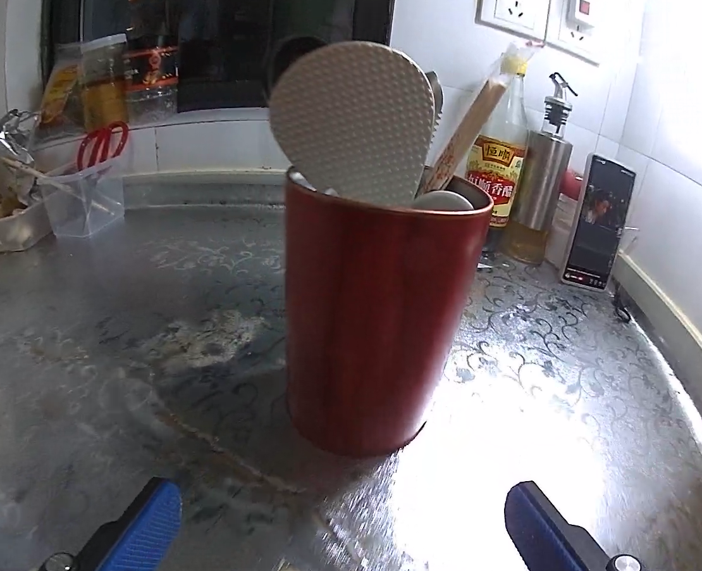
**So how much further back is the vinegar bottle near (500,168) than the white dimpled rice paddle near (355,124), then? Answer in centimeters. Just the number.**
27.1

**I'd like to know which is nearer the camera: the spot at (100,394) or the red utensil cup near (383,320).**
red utensil cup near (383,320)

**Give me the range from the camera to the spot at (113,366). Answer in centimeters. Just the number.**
25.5

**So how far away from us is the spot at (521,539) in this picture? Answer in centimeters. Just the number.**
8.5

